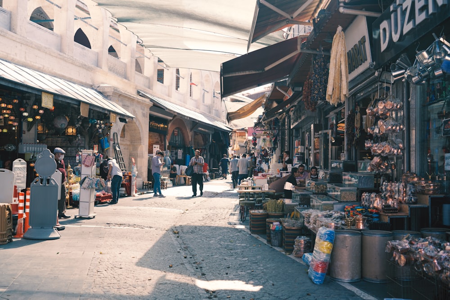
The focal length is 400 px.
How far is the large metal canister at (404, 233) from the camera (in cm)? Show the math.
Opposite edges: (392, 235), (421, 235)
True size ≈ 36.0 cm
Size in the image = 421 - 392 = 29 px
Distance from the camera = focal length * true size / size in the image = 400 * 36.0 / 29 = 496.6 cm
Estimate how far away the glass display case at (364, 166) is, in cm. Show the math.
Opposite edges: (357, 161), (371, 161)
True size ≈ 23.2 cm
Size in the image = 371 - 357 = 14 px
Distance from the camera = focal length * true size / size in the image = 400 * 23.2 / 14 = 662.9 cm
